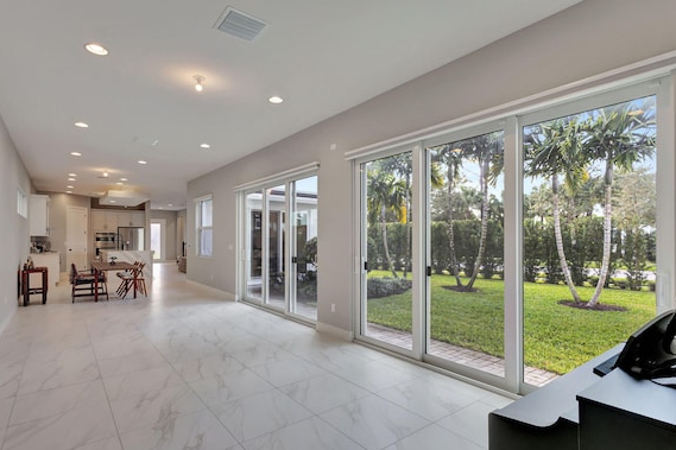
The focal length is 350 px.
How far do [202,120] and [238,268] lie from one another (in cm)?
325

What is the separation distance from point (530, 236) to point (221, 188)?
656 cm

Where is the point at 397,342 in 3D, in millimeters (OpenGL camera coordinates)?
(653, -1304, -3885)

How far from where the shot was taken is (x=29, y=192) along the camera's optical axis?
8.79m

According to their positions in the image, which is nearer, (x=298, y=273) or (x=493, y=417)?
(x=493, y=417)

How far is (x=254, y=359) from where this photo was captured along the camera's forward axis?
12.1 feet

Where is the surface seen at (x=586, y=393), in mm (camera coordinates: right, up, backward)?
(714, -487, -1021)

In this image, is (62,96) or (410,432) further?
(62,96)

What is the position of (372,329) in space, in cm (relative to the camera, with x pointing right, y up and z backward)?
(41, -126, -422)

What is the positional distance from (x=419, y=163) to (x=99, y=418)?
3446 millimetres

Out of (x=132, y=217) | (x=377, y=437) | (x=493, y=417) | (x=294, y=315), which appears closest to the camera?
(x=493, y=417)

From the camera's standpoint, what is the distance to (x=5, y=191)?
4.96 m

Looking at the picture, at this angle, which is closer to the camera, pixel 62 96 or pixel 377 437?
pixel 377 437

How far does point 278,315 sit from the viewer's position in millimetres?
5801

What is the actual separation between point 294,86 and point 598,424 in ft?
12.1

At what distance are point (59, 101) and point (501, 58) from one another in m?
4.85

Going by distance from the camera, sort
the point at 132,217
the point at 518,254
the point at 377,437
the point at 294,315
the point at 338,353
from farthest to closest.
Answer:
the point at 132,217 > the point at 294,315 > the point at 338,353 > the point at 518,254 > the point at 377,437

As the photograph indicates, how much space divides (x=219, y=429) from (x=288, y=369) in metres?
1.12

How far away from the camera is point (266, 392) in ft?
9.42

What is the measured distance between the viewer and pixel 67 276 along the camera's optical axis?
11.6 meters

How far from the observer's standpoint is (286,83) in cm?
376

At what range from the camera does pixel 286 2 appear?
2.49 m

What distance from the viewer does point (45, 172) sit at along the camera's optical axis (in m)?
8.49
